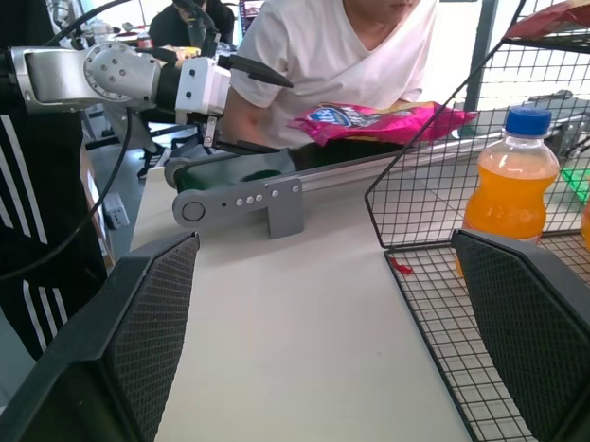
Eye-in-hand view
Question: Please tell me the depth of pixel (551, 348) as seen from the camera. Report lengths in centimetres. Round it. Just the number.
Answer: 6

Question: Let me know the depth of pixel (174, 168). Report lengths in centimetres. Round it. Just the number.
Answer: 47

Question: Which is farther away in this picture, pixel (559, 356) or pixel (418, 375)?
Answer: pixel (418, 375)

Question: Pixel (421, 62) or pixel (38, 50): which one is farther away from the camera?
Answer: pixel (421, 62)

